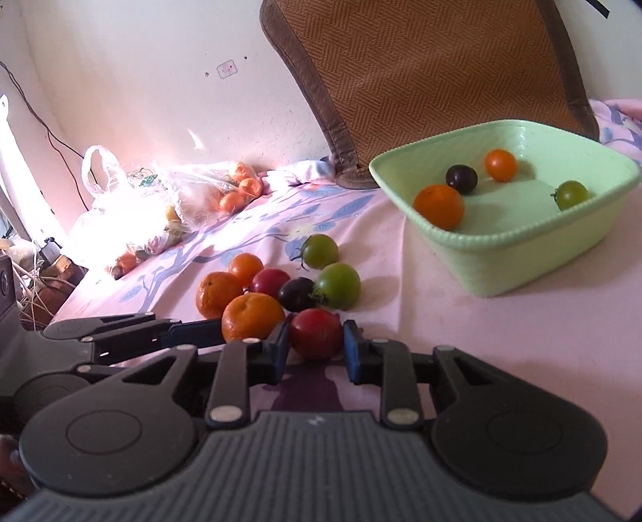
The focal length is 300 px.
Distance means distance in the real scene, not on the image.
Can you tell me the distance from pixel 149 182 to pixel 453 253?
0.494m

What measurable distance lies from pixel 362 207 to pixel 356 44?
220mm

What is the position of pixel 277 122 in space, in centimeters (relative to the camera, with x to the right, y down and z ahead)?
(-5.5, -20.7, 42.5)

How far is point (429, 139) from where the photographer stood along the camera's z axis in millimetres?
239

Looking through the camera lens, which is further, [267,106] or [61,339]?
[267,106]

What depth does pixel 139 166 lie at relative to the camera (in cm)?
46.1

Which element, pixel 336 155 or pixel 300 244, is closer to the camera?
pixel 300 244

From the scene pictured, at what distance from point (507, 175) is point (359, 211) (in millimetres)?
147

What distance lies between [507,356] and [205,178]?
0.449m

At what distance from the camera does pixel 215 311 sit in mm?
199

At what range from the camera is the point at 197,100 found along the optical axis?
43.0 cm

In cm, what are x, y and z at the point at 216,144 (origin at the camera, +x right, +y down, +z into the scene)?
(-17.0, -19.8, 47.8)

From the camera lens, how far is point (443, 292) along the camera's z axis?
0.164 meters

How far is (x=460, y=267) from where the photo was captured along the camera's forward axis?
140mm

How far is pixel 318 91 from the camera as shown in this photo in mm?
366

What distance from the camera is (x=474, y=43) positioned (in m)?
0.249

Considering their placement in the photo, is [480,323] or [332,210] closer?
[480,323]

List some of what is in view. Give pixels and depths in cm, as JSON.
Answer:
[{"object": "pale green basket", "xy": [522, 257], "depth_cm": 11.8}, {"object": "red tomato", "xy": [316, 332], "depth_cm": 14.6}]
